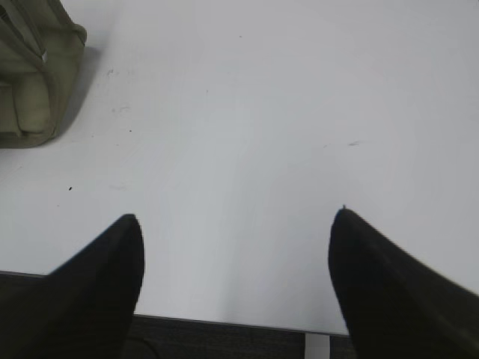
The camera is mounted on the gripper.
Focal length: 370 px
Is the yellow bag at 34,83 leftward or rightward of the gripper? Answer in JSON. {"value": "left"}
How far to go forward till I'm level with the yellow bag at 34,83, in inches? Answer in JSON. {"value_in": 10.6}
